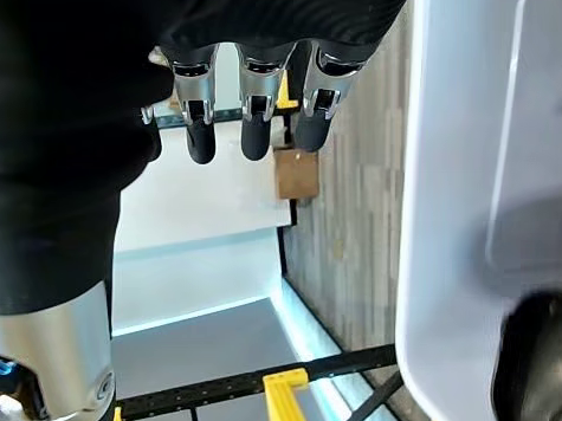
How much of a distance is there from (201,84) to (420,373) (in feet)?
1.123

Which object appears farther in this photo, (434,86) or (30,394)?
(434,86)

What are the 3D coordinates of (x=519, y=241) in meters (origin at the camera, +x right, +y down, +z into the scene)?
(0.207, 0.028, 0.355)

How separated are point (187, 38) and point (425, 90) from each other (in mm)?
238

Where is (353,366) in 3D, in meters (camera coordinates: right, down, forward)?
(0.147, 0.322, 0.789)

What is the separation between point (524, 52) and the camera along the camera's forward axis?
0.296 m

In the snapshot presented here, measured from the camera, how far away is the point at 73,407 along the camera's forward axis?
7.2 cm

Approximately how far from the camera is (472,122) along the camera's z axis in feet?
1.010

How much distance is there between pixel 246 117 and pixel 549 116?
26.4 centimetres

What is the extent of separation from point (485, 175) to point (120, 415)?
2.257ft

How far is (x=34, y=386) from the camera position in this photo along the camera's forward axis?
0.066m

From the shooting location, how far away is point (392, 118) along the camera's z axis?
41.51 inches

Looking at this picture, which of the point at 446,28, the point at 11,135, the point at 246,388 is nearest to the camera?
the point at 11,135

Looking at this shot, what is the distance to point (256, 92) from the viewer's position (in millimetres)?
159

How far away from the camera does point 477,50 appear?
0.287 metres

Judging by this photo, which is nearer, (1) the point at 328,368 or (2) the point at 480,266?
(2) the point at 480,266

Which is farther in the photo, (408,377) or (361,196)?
(361,196)

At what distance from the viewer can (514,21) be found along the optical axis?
0.940 feet

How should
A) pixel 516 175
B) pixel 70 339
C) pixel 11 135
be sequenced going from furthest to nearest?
pixel 516 175 → pixel 70 339 → pixel 11 135

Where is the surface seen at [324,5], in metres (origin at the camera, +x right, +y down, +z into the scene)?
(0.009, -0.042, 0.080)

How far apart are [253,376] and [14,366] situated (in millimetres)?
750

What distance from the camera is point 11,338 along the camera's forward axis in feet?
0.197

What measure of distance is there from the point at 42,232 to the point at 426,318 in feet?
1.218
